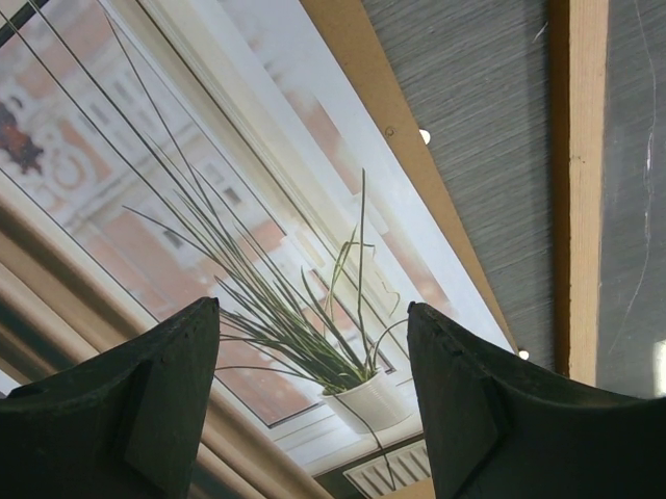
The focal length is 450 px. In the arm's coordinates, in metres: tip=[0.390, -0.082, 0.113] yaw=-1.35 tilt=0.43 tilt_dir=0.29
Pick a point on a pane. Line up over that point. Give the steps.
Pane: pixel (8, 108)
Where the gripper would land: (319, 212)
Error right in the picture ≈ -0.147 m
Error up in the picture ≈ 0.052 m
Picture right, in the arm's axes = (cos(yaw), sin(yaw)) = (cos(-1.35), sin(-1.35)) = (0.219, -0.976)
Picture up, in the arm's axes = (-sin(yaw), cos(yaw)) = (0.976, 0.219)
Move = error right × picture right + error up × picture up = -0.147 × (0.219, -0.976) + 0.052 × (0.976, 0.219) = (0.019, 0.155) m
New position = tip + move = (0.390, -0.082) + (0.019, 0.155) = (0.409, 0.073) m
Distance to move = √(0.019² + 0.155²) = 0.156 m
Lined up before the move (within 0.02 m)? 0.156 ≥ 0.02, so no
